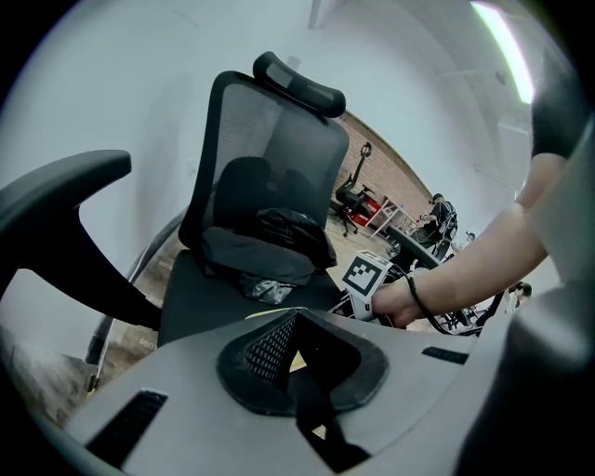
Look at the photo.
point [180, 332] depth estimate: 18.5 cm
sensor-to-point [391, 141] distance: 169.6 cm
estimated 3D distance, the black chair near [271, 150] to point [255, 202]: 17.1 cm
